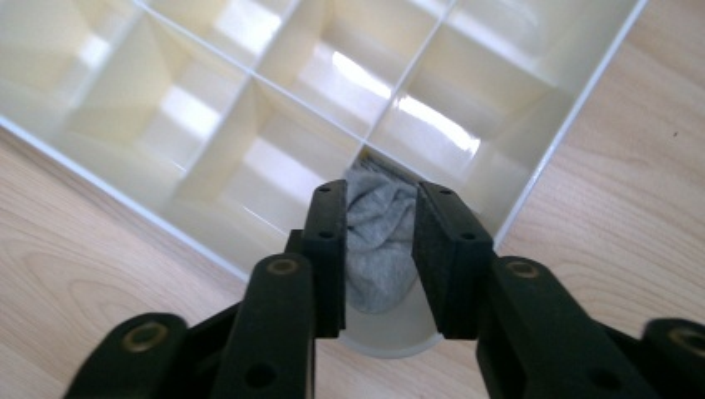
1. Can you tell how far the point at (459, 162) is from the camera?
0.199 meters
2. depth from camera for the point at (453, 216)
0.084 meters
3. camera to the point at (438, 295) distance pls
0.082 meters
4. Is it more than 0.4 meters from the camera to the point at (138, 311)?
no
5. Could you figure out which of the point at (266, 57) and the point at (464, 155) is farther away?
the point at (464, 155)
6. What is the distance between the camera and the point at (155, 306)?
0.199 meters
